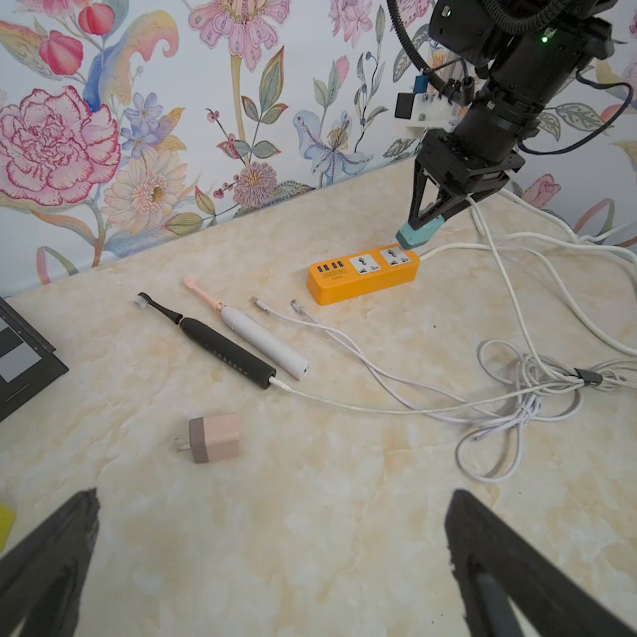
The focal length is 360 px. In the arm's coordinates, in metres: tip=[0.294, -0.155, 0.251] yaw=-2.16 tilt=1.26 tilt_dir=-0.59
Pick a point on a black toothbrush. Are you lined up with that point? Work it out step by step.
Black toothbrush: at (202, 335)
Spot straight below the gripper: (271, 630)
Offset right in the image ~ -0.084 m
Offset up in the image ~ 0.250 m
Image right, in the arm's axes = (cos(yaw), sin(yaw)) = (cos(-2.16), sin(-2.16)) = (-0.556, -0.831)
Image up, in the arm's axes = (-sin(yaw), cos(yaw)) = (0.831, -0.556)
Move = offset right * image right + offset up * image up = -0.084 * (-0.556, -0.831) + 0.250 * (0.831, -0.556) = (0.254, -0.069) m
Target = tip + move = (0.294, -0.155) + (0.254, -0.069) = (0.548, -0.224) m
Distance to move = sqrt(0.254**2 + (-0.069)**2) = 0.263 m
Lined up (within 0.02 m)? 0.263 >= 0.02, so no
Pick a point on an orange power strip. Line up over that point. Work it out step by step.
Orange power strip: at (354, 275)
Spot straight below the gripper: (271, 630)
Offset right in the image ~ 0.110 m
Offset up in the image ~ 0.343 m
Image right, in the arm's axes = (cos(yaw), sin(yaw)) = (cos(-2.16), sin(-2.16)) = (-0.556, -0.831)
Image up, in the arm's axes = (-sin(yaw), cos(yaw)) = (0.831, -0.556)
Move = offset right * image right + offset up * image up = 0.110 * (-0.556, -0.831) + 0.343 * (0.831, -0.556) = (0.224, -0.282) m
Target = tip + move = (0.294, -0.155) + (0.224, -0.282) = (0.518, -0.437) m
Distance to move = sqrt(0.224**2 + (-0.282)**2) = 0.360 m
Lined up before moving (within 0.02 m)? 0.360 >= 0.02, so no
